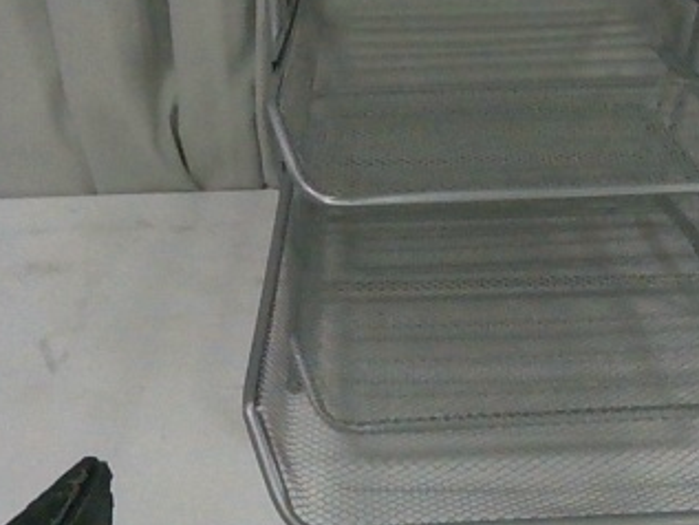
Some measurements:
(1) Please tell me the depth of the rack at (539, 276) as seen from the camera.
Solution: Looking through the camera, the rack at (539, 276) is about 0.616 meters away.
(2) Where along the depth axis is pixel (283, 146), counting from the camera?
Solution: The camera is separated from pixel (283, 146) by 0.390 meters.
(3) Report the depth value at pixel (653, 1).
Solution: Relative to the camera, pixel (653, 1) sits at a depth of 0.656 meters.
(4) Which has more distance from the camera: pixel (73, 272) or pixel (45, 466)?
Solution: Looking at pixel (45, 466) and pixel (73, 272), the one further back is pixel (73, 272).
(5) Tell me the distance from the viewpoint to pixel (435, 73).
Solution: The depth of pixel (435, 73) is 0.696 meters.
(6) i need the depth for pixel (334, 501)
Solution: Pixel (334, 501) is at a depth of 0.308 meters.
